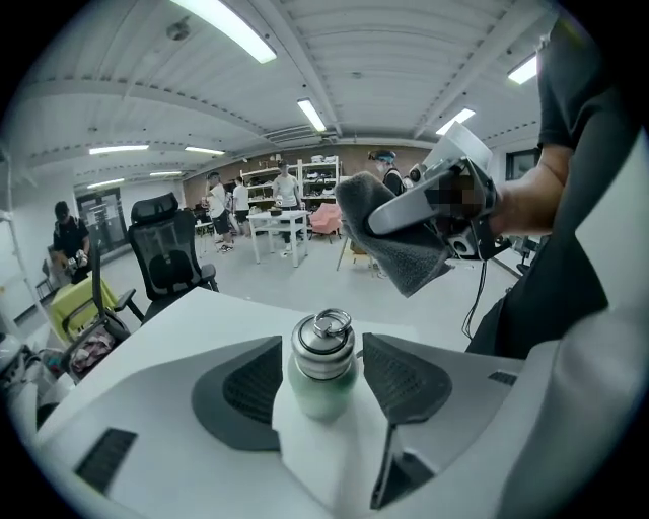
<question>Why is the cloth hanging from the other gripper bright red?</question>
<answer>The cloth isn't red; it's dark grey.</answer>
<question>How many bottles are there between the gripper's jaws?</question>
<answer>Just one.</answer>
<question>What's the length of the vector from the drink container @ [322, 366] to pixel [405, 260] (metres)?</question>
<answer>About 0.11 m.</answer>
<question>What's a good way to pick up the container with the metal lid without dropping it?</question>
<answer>Grip it firmly around the sides of its body and keep it upright, rather than relying on the ring on top.</answer>
